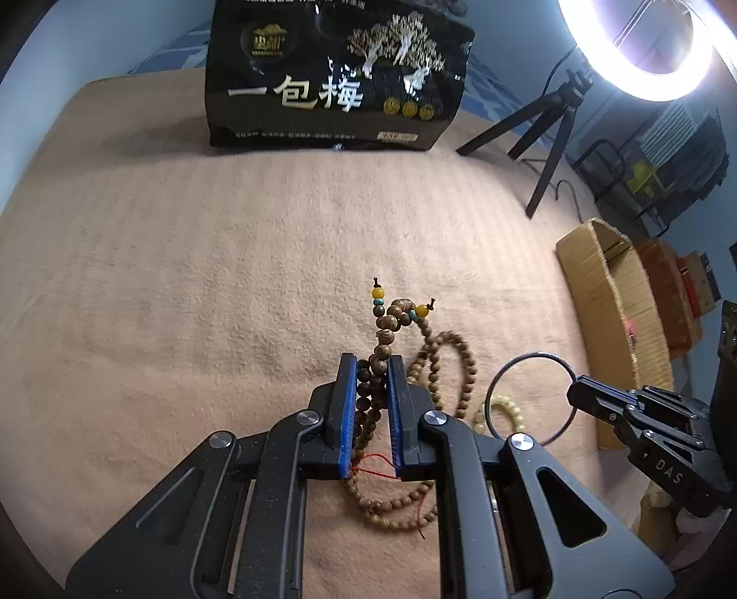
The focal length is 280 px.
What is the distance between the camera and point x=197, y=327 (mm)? 145 mm or so.
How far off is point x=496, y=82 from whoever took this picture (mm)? About 719 mm.
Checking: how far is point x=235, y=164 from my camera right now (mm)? Its depth is about 202 mm.
